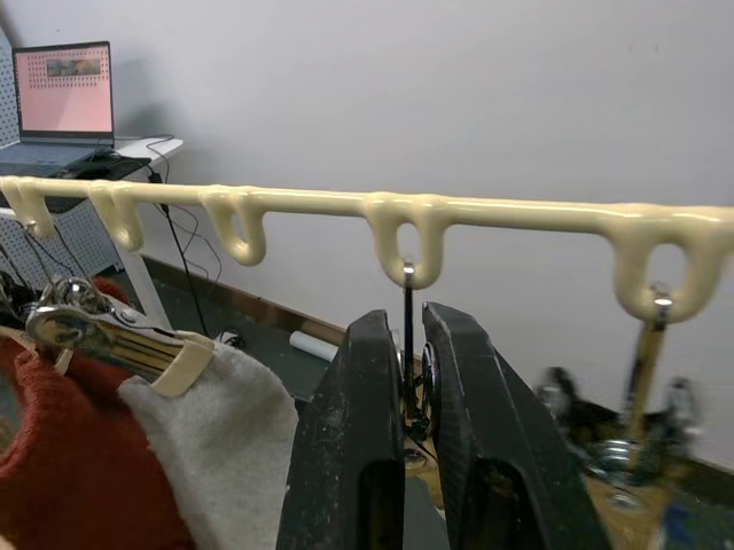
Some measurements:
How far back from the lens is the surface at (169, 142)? The depth is 103.7 centimeters.
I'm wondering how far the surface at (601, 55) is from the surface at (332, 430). Just about 74.3 centimeters.
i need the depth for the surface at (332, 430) Close to 6.3 centimeters.
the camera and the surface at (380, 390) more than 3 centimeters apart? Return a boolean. true
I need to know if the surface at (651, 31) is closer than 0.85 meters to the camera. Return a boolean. true
